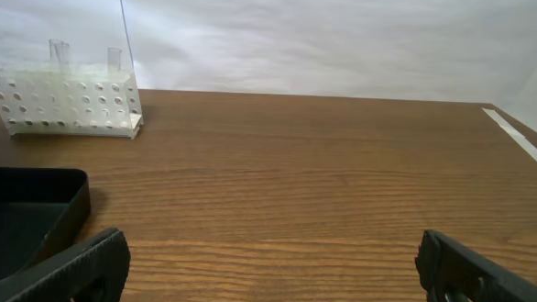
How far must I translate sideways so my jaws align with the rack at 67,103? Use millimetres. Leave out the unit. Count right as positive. -305
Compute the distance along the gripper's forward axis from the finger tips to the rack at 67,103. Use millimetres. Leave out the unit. 296
